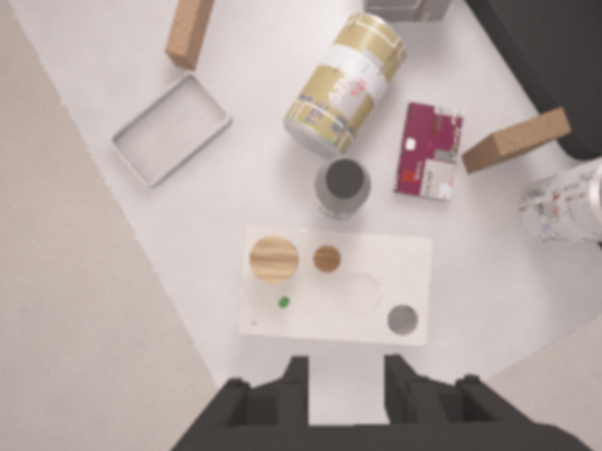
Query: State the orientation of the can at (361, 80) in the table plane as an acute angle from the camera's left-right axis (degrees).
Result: 57
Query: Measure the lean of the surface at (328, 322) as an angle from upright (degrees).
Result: 90
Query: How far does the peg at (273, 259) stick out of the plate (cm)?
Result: 3
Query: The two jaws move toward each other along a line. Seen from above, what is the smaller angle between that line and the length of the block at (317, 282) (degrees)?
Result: 4
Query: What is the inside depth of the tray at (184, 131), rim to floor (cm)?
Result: 1
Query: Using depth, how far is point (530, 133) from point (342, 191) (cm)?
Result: 17
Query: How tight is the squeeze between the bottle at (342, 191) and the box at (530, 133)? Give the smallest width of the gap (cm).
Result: 11
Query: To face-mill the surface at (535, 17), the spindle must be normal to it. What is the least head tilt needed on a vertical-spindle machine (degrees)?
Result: 0
